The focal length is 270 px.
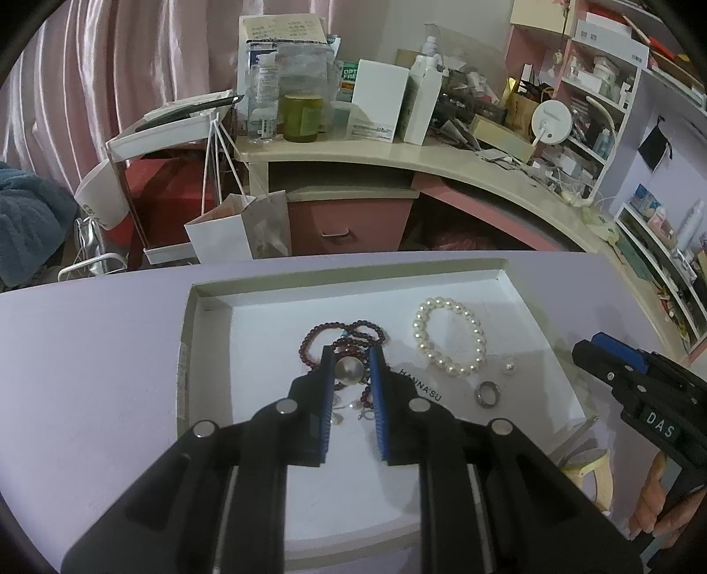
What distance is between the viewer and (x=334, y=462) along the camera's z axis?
13.9 centimetres

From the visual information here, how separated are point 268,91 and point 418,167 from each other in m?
0.333

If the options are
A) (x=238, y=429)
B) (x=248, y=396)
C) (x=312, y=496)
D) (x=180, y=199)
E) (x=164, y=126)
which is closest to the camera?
(x=238, y=429)

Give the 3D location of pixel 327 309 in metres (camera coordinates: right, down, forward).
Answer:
(-0.019, 0.017, 0.212)

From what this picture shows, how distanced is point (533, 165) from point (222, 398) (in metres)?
0.983

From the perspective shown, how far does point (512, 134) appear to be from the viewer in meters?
0.638

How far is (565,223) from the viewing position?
0.481 metres

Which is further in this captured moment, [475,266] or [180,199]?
[180,199]

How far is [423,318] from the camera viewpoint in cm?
21.5

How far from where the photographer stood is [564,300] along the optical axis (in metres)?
0.272

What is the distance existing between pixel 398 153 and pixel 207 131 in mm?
382

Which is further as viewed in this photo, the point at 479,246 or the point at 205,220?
the point at 479,246

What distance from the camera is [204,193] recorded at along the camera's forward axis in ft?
1.318

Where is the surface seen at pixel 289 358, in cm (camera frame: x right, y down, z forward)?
(-4.4, 4.9, 18.1)

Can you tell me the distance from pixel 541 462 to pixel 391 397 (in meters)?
0.051

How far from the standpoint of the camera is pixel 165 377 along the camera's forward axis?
0.501ft

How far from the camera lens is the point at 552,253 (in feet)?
1.117

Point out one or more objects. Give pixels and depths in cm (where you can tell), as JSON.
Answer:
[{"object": "small pearl earring", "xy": [510, 366], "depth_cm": 19.7}, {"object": "ring", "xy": [487, 394]}, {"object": "cream watch", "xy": [592, 468]}, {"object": "white pearl bracelet", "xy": [449, 335]}, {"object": "shallow white box lid", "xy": [212, 304], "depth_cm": 19.1}, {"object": "cluttered desk", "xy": [397, 149], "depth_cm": 53.7}]
